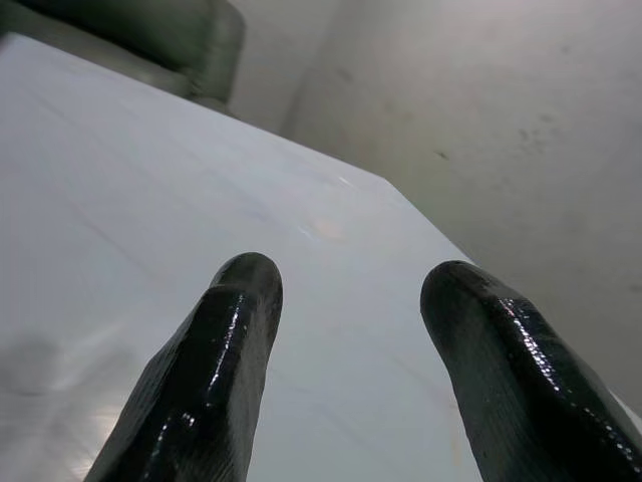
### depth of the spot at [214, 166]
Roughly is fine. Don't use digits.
Forty-nine centimetres.

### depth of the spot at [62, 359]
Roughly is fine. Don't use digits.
Nineteen centimetres.

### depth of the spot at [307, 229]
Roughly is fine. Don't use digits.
Forty-seven centimetres.

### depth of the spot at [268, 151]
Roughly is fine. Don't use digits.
Sixty-seven centimetres.

